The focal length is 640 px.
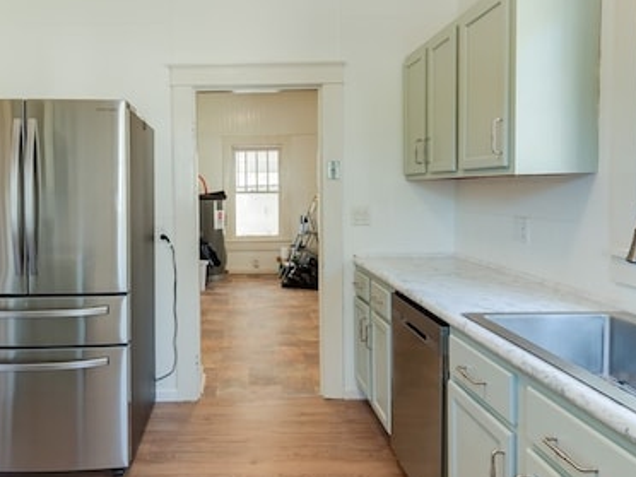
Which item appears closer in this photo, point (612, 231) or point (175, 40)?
point (612, 231)

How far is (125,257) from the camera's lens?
276cm

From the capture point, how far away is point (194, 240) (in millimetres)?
3892

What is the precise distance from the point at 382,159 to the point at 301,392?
5.12 feet

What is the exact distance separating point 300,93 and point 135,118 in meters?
7.11

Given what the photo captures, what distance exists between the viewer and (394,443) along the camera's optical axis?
2898 mm

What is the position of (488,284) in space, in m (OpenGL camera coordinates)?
(0.72, -0.20, -2.86)

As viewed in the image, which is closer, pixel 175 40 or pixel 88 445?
pixel 88 445

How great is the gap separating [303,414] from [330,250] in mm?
993

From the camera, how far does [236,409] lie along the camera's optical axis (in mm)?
3784

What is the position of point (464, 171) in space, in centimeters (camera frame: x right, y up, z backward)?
(64, 29, -300)

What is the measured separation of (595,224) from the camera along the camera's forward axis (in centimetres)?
249

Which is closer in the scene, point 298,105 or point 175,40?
point 175,40

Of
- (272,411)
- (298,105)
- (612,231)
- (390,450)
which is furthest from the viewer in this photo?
(298,105)

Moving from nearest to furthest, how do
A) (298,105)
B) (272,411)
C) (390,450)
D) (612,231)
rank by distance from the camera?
1. (612,231)
2. (390,450)
3. (272,411)
4. (298,105)

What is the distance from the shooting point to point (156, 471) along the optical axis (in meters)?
2.89

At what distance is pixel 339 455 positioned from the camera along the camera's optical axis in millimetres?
3138

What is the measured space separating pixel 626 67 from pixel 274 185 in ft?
26.9

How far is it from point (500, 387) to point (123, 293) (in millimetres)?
1685

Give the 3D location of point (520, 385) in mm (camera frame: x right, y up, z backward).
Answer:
(497, -368, -1664)

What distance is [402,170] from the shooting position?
4.00m

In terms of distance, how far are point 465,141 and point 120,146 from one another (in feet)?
4.99

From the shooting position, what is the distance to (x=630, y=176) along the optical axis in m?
2.28
